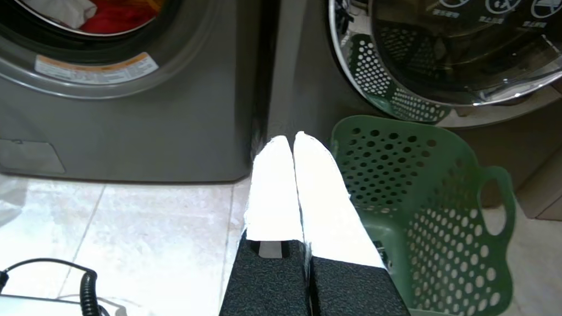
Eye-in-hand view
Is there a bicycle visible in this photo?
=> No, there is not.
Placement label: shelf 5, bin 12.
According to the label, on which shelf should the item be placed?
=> Shelf 5
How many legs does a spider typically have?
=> A spider typically has eight legs.
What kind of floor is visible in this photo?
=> The floor is made of light-coloured tiles.
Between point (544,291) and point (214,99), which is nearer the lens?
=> point (214,99)
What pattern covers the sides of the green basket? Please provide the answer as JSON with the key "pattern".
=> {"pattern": "rows of small holes"}
